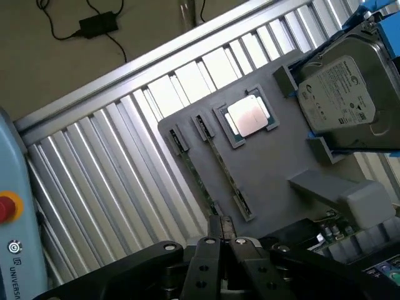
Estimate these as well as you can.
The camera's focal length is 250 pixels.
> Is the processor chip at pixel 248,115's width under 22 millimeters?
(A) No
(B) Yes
(A) No
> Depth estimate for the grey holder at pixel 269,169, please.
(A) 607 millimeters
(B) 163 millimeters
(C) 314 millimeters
(C) 314 millimeters
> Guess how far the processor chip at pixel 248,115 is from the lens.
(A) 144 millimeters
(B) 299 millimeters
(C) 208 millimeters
(B) 299 millimeters
